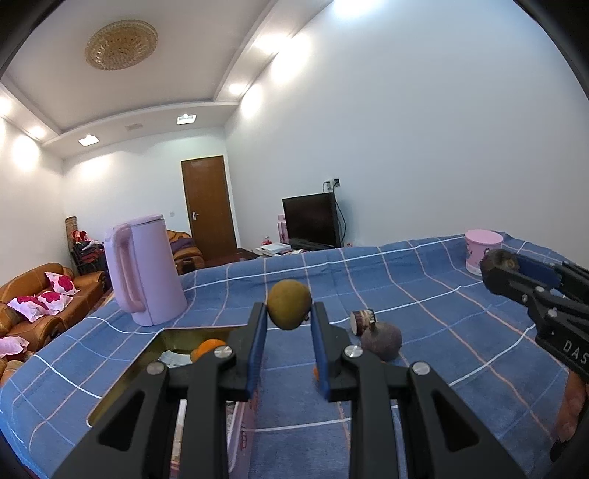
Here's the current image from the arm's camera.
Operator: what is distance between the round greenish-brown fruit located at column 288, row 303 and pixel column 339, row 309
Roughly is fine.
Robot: ~277 mm
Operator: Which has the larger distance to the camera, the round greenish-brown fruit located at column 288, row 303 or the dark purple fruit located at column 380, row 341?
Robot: The dark purple fruit is farther.
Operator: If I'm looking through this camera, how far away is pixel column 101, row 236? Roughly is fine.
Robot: Around 3069 mm.
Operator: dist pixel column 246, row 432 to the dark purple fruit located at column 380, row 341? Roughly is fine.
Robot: It comes to 164 mm.
